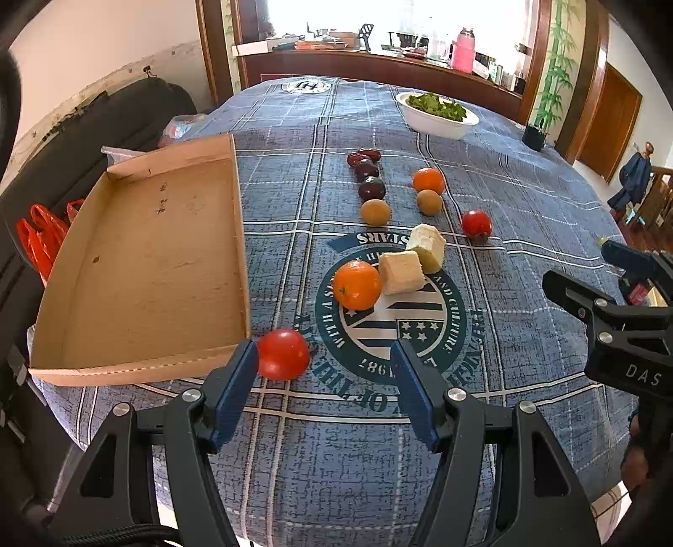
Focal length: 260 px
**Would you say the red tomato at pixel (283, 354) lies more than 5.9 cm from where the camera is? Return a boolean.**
True

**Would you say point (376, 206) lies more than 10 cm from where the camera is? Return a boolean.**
True

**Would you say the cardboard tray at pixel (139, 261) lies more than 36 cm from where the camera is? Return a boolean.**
False

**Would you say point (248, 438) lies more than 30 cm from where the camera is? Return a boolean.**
False

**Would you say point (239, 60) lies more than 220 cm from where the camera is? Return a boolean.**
False

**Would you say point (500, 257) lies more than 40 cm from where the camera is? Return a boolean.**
False

